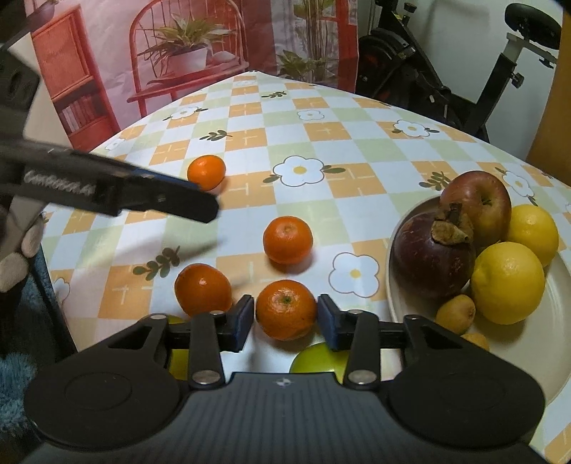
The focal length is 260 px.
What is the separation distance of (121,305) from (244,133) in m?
0.27

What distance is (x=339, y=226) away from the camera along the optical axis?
227 mm

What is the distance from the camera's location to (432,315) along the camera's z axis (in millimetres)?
157

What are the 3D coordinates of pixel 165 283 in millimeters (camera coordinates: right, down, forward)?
(-97, 40, 201)

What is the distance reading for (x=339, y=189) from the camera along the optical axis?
25.9 centimetres

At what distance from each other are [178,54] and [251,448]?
1.02 m

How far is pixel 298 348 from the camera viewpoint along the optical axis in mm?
160

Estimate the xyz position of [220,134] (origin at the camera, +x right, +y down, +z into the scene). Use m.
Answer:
(-0.091, -0.145, 0.359)

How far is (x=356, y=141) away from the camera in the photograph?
320 millimetres

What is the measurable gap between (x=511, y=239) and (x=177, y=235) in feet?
0.96

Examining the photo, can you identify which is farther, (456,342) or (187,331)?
(187,331)

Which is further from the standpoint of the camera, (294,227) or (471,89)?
(471,89)

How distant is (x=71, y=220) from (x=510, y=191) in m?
0.57

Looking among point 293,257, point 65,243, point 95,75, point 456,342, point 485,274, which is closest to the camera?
point 456,342

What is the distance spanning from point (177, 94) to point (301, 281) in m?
0.93

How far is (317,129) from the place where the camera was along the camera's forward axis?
346mm

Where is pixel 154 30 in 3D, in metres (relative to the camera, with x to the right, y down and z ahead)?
(-0.430, -0.682, 0.613)

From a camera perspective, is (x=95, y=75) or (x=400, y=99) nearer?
(x=95, y=75)

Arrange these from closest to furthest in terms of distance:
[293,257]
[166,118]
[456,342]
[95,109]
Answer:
[456,342]
[293,257]
[166,118]
[95,109]

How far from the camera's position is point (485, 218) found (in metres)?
0.15

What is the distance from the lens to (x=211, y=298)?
0.524 ft

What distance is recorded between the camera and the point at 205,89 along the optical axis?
1.720ft

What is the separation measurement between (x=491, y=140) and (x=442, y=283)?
1.20 m
